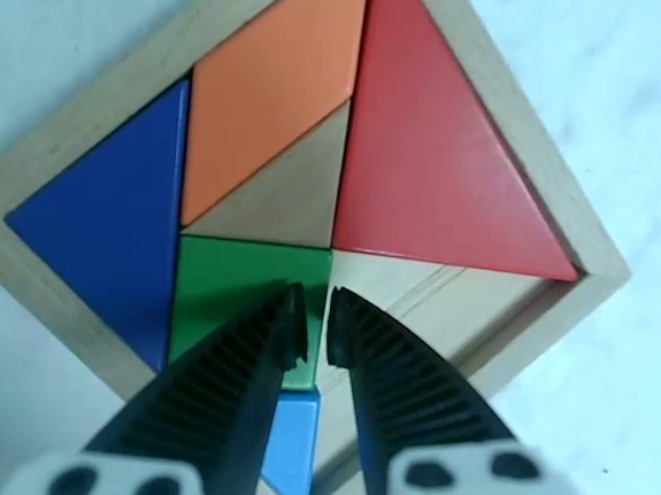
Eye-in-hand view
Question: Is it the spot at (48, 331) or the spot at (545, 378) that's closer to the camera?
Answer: the spot at (48, 331)

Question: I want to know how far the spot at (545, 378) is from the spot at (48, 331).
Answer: 0.135 m

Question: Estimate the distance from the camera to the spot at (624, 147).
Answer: 0.146 m

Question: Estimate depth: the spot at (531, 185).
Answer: 0.132 m

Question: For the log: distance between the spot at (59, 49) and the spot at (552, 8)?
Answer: 0.121 m

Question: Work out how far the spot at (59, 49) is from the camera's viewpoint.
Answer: 0.115 m

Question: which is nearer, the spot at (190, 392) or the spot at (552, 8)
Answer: the spot at (190, 392)

